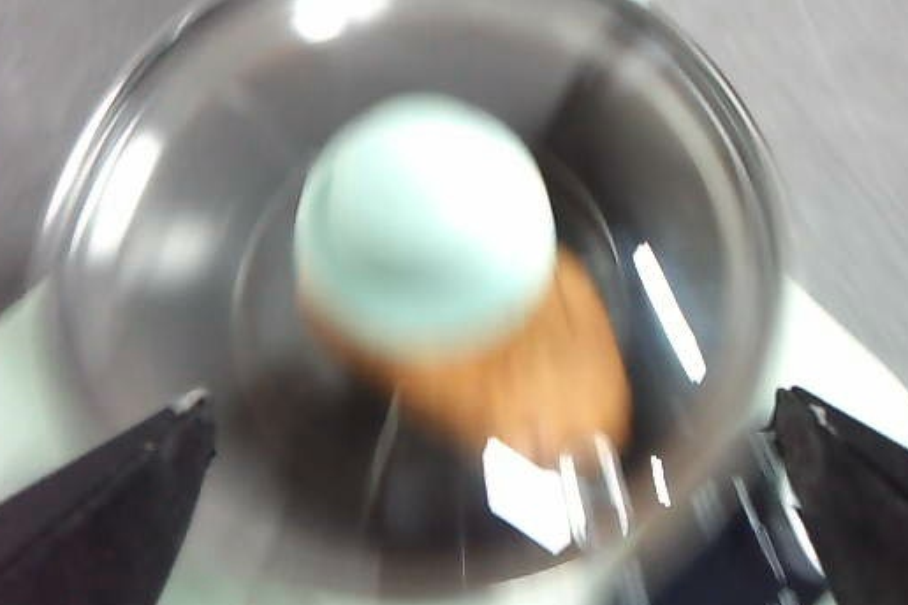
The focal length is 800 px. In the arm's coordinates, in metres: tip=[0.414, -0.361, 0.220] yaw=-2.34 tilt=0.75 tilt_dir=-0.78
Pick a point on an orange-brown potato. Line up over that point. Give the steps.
Orange-brown potato: pixel (544, 371)
Spot straight below the gripper: (500, 457)
Offset right in the image: about 0.010 m
Offset up in the image: about 0.017 m
Image right, in the arm's axes = (cos(yaw), sin(yaw)) = (cos(-2.34), sin(-2.34)) = (-0.696, -0.718)
Image up, in the arm's axes = (-sin(yaw), cos(yaw)) = (0.718, -0.696)
Move = offset right * image right + offset up * image up = 0.010 * (-0.696, -0.718) + 0.017 * (0.718, -0.696) = (0.005, -0.019) m
Target = tip + move = (0.414, -0.361) + (0.005, -0.019) = (0.419, -0.380) m
Length of the move = sqrt(0.005^2 + (-0.019)^2) = 0.01965 m
Lined up already (within 0.02 m)? 0.01965 < 0.02, so yes
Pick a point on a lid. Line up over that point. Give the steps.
Lid: pixel (185, 206)
Spot straight below the gripper: (500, 457)
Offset right in the image: about -0.075 m
Offset up in the image: about 0.058 m
Image right, in the arm's axes = (cos(yaw), sin(yaw)) = (cos(-2.34), sin(-2.34)) = (-0.696, -0.718)
Image up, in the arm's axes = (-sin(yaw), cos(yaw)) = (0.718, -0.696)
Move = offset right * image right + offset up * image up = -0.075 * (-0.696, -0.718) + 0.058 * (0.718, -0.696) = (0.094, 0.013) m
Target = tip + move = (0.414, -0.361) + (0.094, 0.013) = (0.508, -0.348) m
Length of the move = sqrt(0.094^2 + 0.013^2) = 0.095 m
Lined up already (within 0.02 m)? 0.095 >= 0.02, so no
